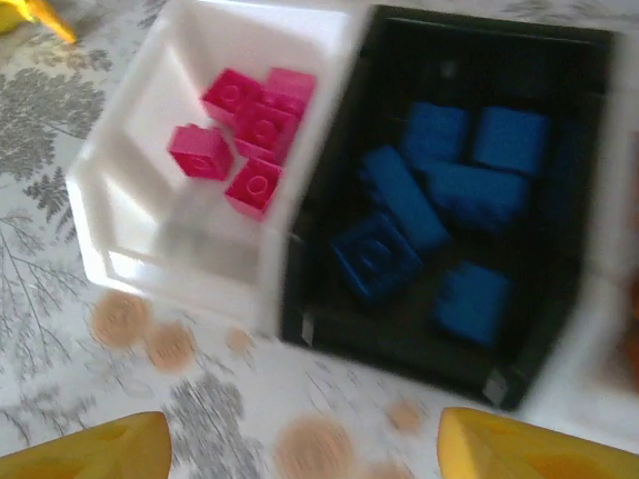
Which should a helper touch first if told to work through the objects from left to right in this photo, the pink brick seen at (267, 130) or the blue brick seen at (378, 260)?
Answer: the pink brick
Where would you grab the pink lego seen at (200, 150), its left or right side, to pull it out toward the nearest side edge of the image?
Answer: left
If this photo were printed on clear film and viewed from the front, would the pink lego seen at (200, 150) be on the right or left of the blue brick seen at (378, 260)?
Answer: left
